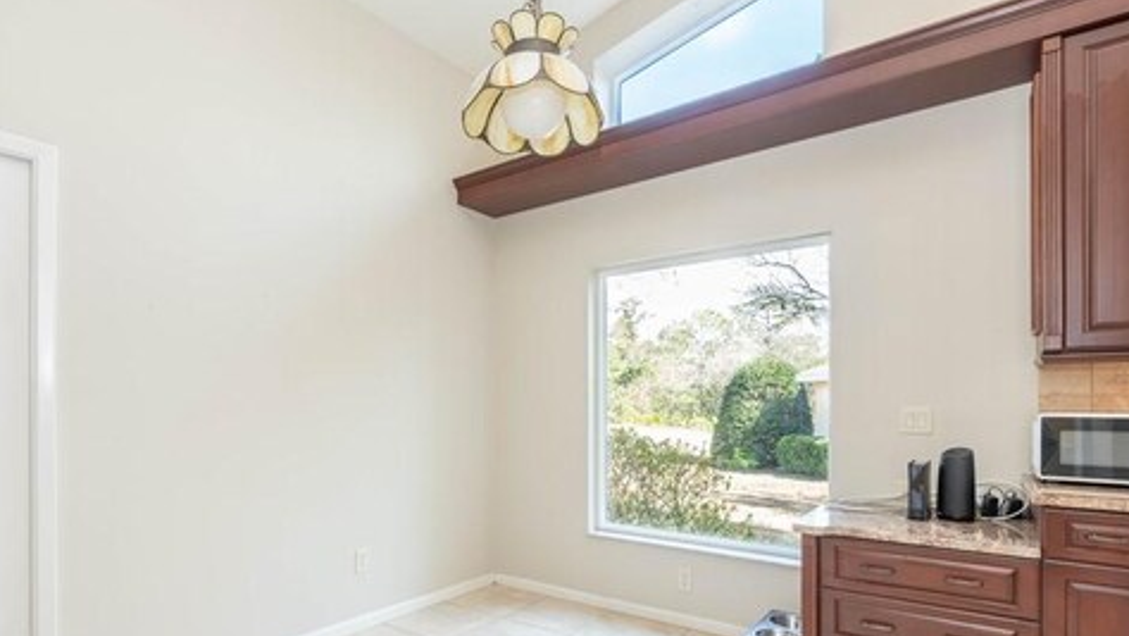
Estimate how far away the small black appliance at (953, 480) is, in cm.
242.4
